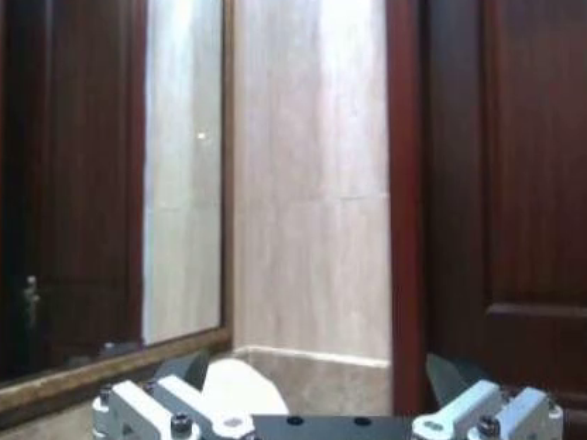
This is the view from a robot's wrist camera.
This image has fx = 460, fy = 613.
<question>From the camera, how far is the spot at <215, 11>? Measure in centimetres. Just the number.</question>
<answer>126.3</answer>
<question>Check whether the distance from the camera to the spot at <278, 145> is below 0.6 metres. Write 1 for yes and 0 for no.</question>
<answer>0</answer>
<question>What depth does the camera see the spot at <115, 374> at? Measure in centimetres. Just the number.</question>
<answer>74.7</answer>
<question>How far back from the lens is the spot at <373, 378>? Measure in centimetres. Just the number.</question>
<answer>102.2</answer>
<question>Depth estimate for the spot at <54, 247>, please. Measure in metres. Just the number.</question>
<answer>1.562</answer>
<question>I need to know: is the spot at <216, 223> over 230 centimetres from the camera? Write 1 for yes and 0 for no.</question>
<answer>0</answer>
